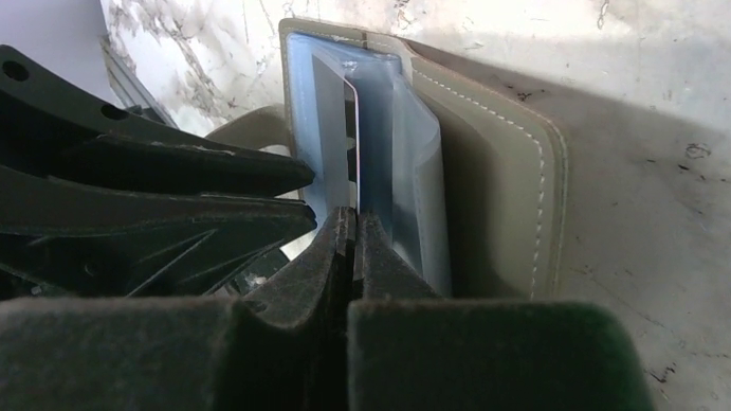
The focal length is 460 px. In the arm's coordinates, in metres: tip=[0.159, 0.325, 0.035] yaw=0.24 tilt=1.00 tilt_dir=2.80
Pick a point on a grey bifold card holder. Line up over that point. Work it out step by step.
Grey bifold card holder: pixel (426, 152)
Spot straight below the gripper: (411, 197)
Gap right in the image: about 0.021 m
Gap up in the image: about 0.028 m
Image right, in the arm's axes = (cos(yaw), sin(yaw)) = (cos(0.24), sin(0.24)) = (0.971, 0.238)
Image up, in the arm's axes = (-sin(yaw), cos(yaw)) = (-0.238, 0.971)
Move = gap right * image right + gap up * image up = 0.021 * (0.971, 0.238) + 0.028 * (-0.238, 0.971) = (0.014, 0.032) m
Target = tip + move = (0.159, 0.325) + (0.014, 0.032) = (0.173, 0.357) m
Length of the move = sqrt(0.014^2 + 0.032^2) = 0.035 m
Lined up already (within 0.02 m)? 0.035 >= 0.02, so no
